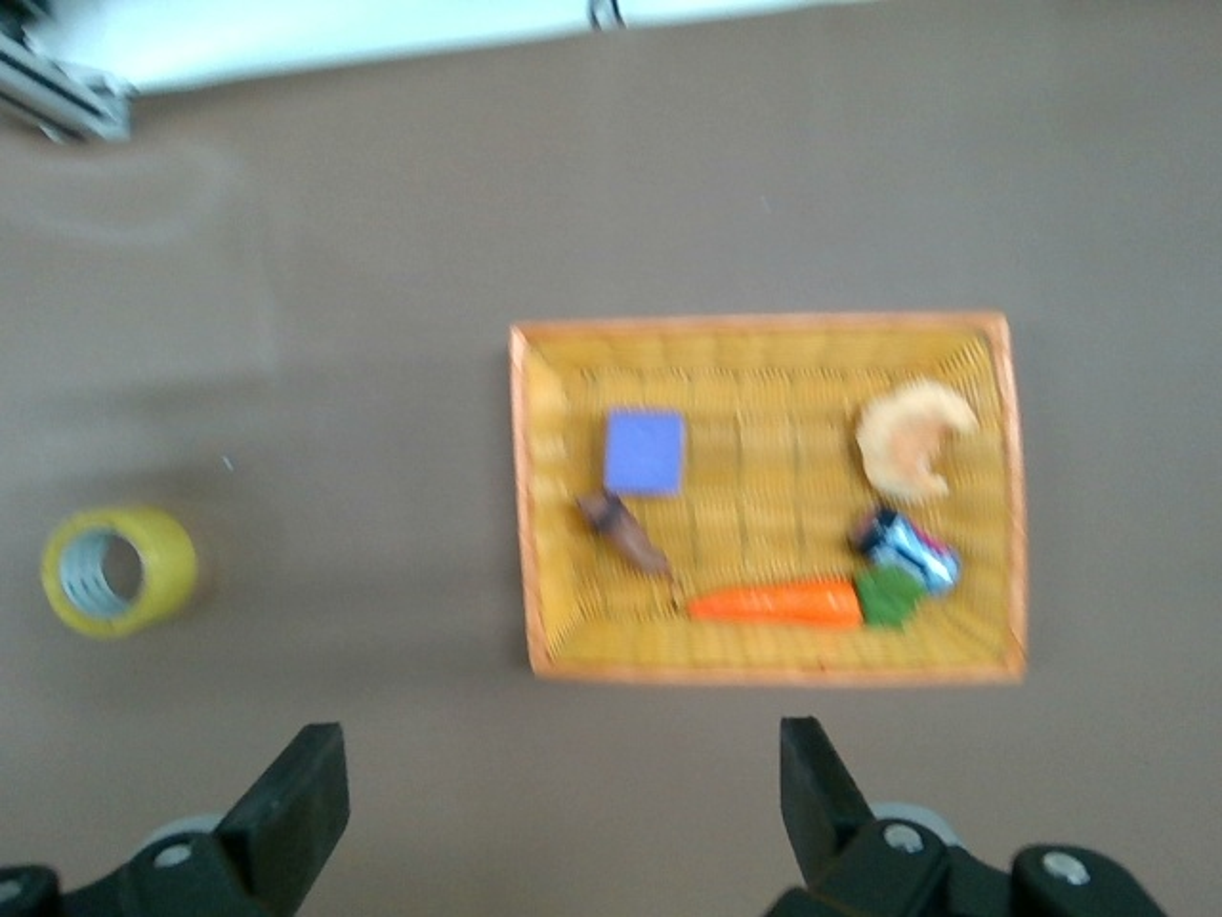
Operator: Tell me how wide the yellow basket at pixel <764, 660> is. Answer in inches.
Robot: 15.7 in
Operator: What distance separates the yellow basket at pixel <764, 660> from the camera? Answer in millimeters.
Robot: 598 mm
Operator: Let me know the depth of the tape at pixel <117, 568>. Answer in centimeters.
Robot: 68.3 cm
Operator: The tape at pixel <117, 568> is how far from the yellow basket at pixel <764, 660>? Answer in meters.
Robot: 0.594 m
